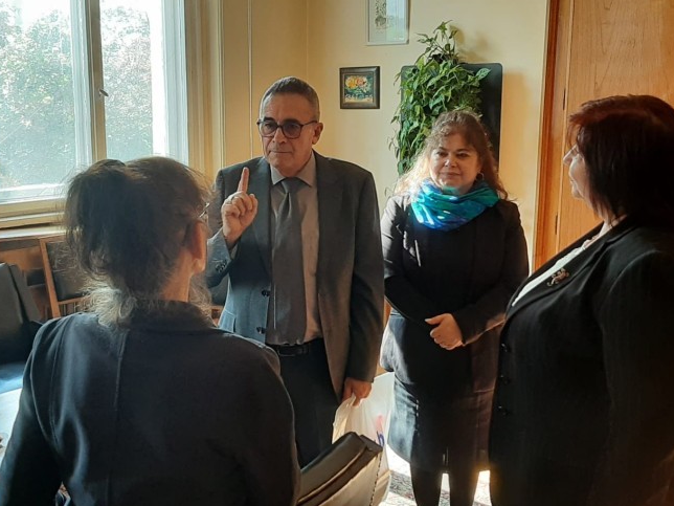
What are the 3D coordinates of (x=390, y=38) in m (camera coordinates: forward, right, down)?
(4.47, 0.31, -1.23)

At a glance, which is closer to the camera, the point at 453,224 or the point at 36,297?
the point at 453,224

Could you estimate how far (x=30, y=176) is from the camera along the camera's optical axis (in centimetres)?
406

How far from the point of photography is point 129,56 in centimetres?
436

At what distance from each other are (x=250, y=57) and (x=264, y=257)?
9.27 feet

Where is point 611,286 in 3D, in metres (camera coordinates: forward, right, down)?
(1.33, 0.45, 0.06)

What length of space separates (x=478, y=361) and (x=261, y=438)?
132cm

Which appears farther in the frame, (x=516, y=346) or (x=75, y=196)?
(x=516, y=346)

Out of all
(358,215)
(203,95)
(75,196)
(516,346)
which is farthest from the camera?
(203,95)

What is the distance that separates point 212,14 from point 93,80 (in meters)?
0.84

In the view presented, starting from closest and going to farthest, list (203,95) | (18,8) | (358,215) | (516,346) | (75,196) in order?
(75,196)
(516,346)
(358,215)
(18,8)
(203,95)

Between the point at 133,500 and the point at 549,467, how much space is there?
80 cm

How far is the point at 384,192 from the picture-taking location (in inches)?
184

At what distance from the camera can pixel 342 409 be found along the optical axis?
2.31 metres

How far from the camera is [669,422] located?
4.23 ft

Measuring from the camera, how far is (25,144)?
4011 mm

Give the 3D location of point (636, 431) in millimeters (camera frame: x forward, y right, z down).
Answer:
(1303, 482, 287)

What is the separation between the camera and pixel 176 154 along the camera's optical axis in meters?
4.66

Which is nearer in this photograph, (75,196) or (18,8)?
(75,196)

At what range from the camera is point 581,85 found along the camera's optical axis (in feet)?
12.5

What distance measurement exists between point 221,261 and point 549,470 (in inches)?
38.5

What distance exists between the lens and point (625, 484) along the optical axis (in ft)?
4.36

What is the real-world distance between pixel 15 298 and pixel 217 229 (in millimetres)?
1958
